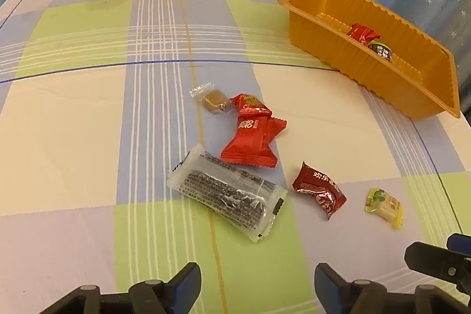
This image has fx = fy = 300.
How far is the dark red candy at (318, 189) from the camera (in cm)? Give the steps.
Actual size: about 5.0 cm
Edges: (299, 173), (340, 208)
Apparent size = sqrt((340 - 299)^2 + (208 - 173)^2) = 54 px
Depth = focal length * actual size / apparent size = 300 * 5.0 / 54 = 27.8 cm
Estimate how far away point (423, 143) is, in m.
0.358
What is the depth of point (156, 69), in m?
0.295
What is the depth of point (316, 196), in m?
0.258
